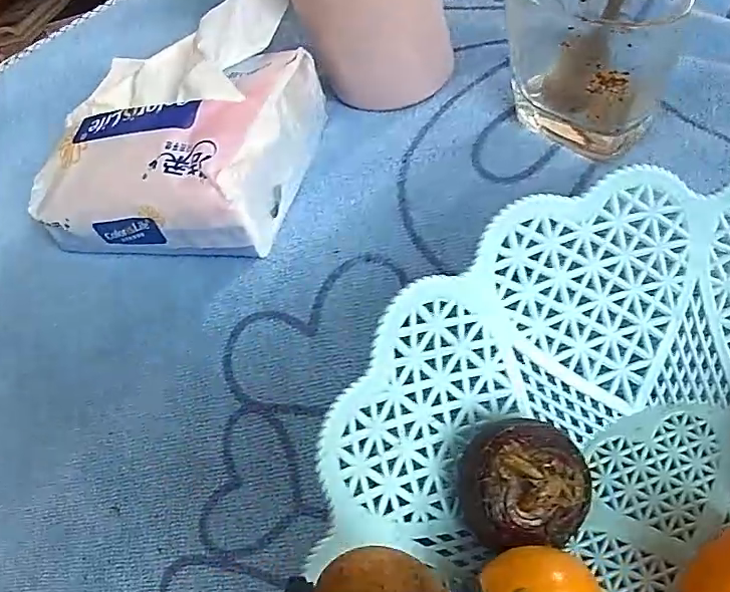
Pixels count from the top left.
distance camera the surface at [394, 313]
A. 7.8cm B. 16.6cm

B

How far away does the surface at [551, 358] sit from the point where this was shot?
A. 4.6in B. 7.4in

B

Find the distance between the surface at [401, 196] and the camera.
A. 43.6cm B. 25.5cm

B

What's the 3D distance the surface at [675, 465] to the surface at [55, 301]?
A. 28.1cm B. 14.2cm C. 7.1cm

A

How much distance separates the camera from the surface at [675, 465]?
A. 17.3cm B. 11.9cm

A

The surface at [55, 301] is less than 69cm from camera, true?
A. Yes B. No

A

